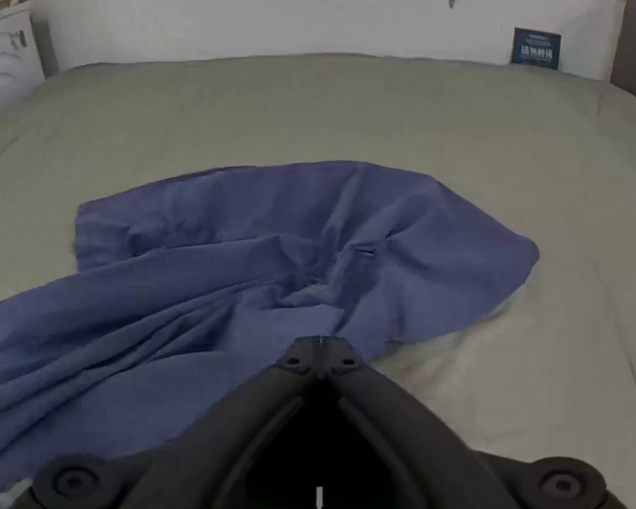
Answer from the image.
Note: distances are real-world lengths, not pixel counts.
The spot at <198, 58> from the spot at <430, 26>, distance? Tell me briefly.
Somewhere around 30.6 inches.

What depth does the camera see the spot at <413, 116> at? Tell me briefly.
About 21.5 inches.

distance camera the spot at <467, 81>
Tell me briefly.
I'd say 26.6 inches.

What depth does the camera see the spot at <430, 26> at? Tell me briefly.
It's about 34.6 inches away.

